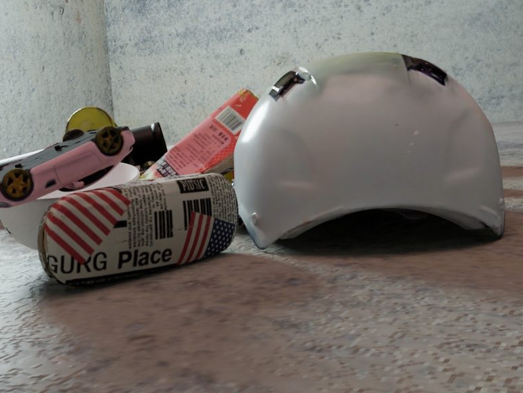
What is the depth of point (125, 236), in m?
0.41
